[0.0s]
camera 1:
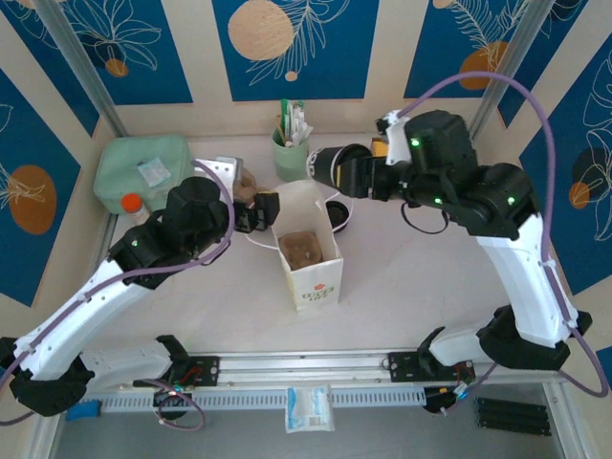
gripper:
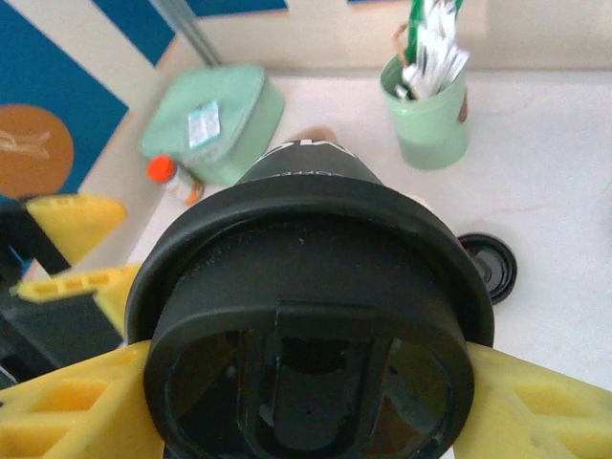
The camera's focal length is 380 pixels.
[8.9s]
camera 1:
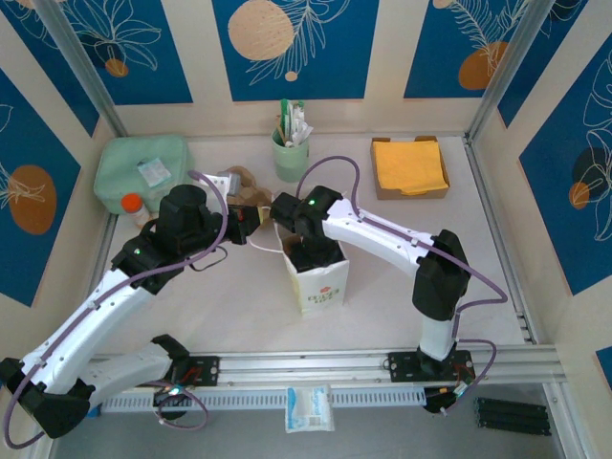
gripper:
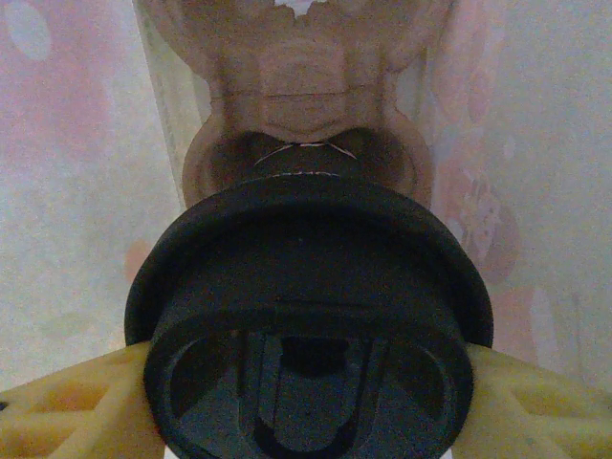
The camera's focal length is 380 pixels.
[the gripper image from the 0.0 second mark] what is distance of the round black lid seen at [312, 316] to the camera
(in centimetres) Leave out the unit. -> 6.1
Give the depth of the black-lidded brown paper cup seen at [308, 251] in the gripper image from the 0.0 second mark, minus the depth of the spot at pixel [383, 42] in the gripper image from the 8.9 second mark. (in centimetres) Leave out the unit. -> -6.1
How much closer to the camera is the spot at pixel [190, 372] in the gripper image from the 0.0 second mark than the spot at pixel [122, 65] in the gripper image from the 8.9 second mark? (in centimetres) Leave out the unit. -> 9.2
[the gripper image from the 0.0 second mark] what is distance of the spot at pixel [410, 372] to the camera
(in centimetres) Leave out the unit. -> 7.5
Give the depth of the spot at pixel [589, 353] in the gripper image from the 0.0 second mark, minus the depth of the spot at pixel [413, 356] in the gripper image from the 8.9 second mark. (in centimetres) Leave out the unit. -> 35.0
